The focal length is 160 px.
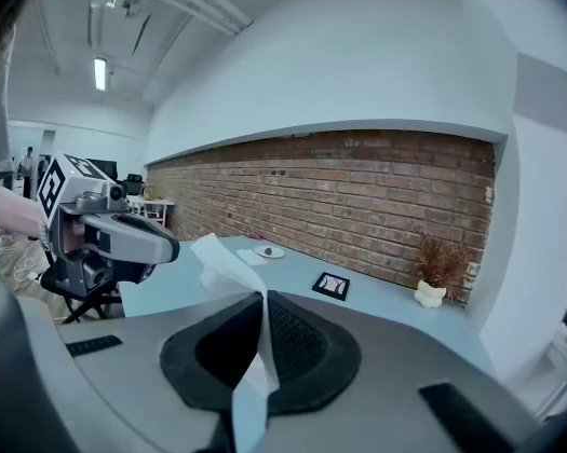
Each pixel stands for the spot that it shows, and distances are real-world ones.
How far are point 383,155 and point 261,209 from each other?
774 millimetres

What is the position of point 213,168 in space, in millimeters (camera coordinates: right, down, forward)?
(-670, -551, 1411)

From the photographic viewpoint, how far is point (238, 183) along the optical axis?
1.210 metres

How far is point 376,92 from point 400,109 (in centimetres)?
13.3

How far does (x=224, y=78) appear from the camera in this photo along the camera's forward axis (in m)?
1.114

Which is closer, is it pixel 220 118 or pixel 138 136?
pixel 220 118

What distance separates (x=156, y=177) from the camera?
8.803ft

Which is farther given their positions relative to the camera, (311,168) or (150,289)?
(311,168)

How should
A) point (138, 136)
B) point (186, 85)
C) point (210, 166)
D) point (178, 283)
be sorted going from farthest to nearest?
point (138, 136)
point (186, 85)
point (210, 166)
point (178, 283)

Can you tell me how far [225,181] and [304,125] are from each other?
0.842 meters

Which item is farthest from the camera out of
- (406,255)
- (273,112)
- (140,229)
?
(273,112)

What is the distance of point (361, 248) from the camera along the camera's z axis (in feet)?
2.450

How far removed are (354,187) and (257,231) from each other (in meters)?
0.670

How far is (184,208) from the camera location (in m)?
1.780

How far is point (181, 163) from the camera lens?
186.2 cm

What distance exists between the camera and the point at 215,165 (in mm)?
1391

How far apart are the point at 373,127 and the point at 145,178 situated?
15.579ft

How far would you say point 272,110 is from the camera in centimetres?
83.1

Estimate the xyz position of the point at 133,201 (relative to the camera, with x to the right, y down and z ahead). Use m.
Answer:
(-1.958, -0.298, 1.615)

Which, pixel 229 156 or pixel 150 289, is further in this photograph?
pixel 229 156

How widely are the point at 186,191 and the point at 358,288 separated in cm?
198.7

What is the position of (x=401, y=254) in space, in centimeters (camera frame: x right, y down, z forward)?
(51.9, 12.8, 64.7)

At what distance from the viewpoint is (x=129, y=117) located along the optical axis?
2.528 m
